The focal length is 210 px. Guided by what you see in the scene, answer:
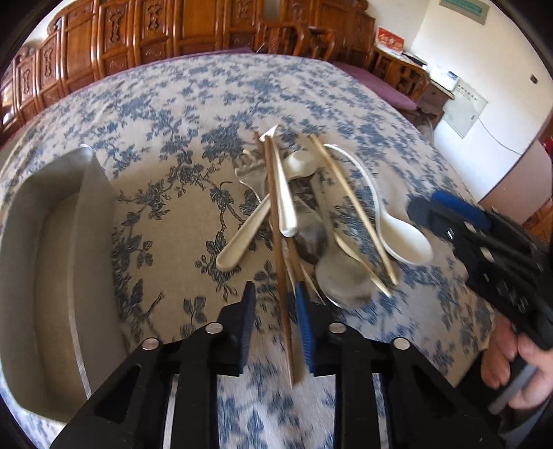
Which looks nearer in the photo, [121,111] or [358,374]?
[358,374]

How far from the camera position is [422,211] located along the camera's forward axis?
13.0cm

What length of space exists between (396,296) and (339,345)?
11.8cm

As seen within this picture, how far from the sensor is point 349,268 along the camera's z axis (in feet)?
0.511

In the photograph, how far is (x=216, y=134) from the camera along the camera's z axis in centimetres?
21.8

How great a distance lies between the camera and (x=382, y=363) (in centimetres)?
6.2

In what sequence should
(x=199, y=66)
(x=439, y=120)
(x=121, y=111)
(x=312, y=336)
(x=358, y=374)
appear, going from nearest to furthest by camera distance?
(x=358, y=374) → (x=312, y=336) → (x=121, y=111) → (x=199, y=66) → (x=439, y=120)

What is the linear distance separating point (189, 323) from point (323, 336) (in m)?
0.091

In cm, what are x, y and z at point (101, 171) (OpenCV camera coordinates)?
(-14.8, -5.4, 12.8)

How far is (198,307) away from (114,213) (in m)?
0.117

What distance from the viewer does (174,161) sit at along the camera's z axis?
0.617ft

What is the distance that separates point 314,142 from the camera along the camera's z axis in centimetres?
23.8

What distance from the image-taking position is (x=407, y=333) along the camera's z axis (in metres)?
0.139

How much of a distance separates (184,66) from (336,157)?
0.445 m

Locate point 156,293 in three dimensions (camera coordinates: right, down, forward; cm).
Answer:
(-8.3, 4.1, 12.7)

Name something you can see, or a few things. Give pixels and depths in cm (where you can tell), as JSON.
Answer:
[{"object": "fork", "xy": [249, 169], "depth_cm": 18.9}, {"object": "white ceramic spoon", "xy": [404, 238], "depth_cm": 17.6}, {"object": "grey metal tray", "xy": [52, 276]}]

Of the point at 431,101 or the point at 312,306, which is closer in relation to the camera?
the point at 312,306

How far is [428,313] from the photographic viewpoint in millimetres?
151
